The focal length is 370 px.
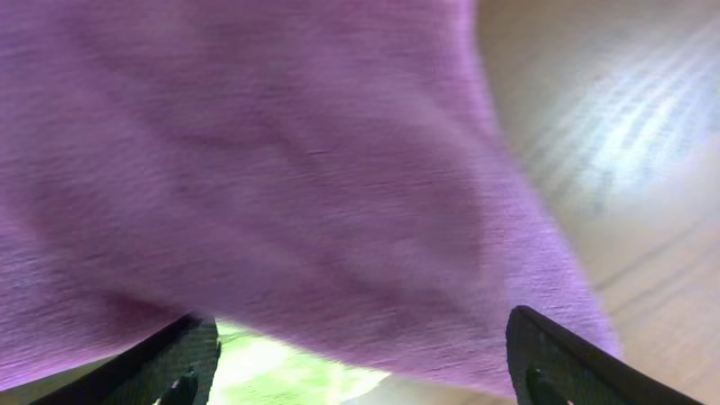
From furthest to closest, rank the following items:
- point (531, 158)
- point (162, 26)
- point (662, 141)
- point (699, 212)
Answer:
point (699, 212) > point (662, 141) > point (531, 158) > point (162, 26)

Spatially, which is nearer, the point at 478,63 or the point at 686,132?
the point at 478,63

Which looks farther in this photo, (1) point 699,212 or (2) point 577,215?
(1) point 699,212

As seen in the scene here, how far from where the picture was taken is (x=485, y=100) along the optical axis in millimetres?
147

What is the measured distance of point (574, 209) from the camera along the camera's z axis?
188 millimetres

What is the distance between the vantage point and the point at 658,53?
179mm

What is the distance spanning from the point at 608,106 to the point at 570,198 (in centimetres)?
4.8

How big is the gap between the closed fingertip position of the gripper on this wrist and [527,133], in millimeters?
125

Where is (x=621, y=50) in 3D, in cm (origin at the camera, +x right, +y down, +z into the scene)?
(12.5, -7.1, 17.1)

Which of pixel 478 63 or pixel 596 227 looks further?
pixel 596 227

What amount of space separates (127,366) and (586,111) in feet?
0.658

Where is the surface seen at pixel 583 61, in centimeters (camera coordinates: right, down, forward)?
(10.4, -6.4, 16.6)

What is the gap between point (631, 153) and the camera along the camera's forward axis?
191mm

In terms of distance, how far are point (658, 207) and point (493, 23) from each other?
153mm

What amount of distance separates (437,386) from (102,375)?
0.543ft

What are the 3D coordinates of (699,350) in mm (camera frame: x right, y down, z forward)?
(243, 106, 257)

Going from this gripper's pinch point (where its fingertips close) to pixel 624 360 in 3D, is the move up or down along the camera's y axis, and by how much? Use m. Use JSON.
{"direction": "down", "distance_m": 0.069}

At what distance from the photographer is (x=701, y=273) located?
236 mm

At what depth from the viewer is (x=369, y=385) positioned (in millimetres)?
167

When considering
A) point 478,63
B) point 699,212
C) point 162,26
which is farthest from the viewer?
point 699,212

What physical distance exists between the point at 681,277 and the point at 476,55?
0.208 meters

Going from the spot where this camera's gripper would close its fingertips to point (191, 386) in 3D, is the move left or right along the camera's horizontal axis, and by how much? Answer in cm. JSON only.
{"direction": "left", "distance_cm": 3.9}

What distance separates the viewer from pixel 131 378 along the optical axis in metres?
0.061

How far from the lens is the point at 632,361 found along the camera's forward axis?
23.7 centimetres

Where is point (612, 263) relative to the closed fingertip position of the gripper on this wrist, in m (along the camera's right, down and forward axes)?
(0.147, 0.001, 0.113)

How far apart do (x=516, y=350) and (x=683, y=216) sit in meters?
0.203

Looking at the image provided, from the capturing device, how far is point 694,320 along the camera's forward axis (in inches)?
9.72
